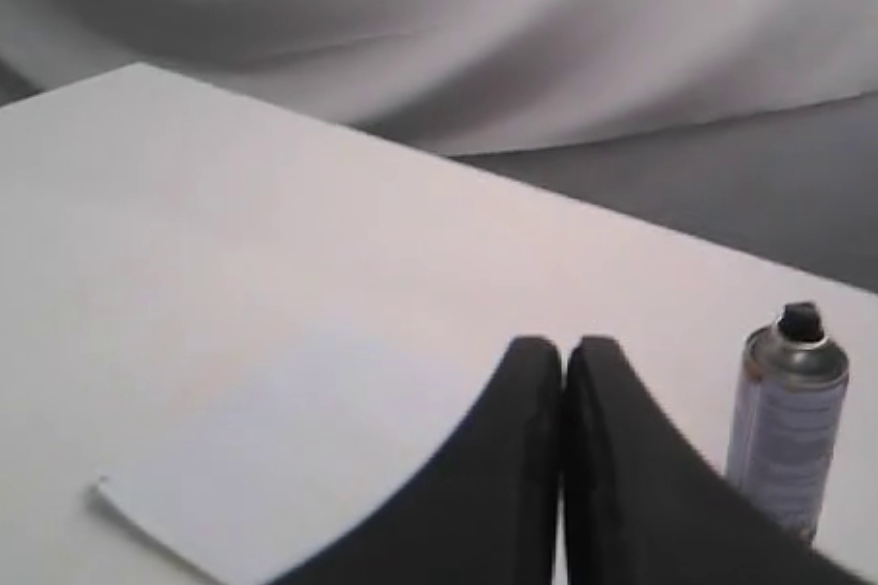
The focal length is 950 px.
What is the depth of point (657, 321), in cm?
78.8
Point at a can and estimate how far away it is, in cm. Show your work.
Pixel: (794, 371)
Edges: (735, 407), (835, 428)
Apparent span = sqrt((835 - 735)^2 + (428 - 407)^2) = 102 px
Real span: about 5.6 cm
Depth = focal length * real span / apparent span = 950 * 5.6 / 102 = 52.2 cm
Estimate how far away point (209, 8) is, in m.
1.46
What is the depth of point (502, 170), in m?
1.35
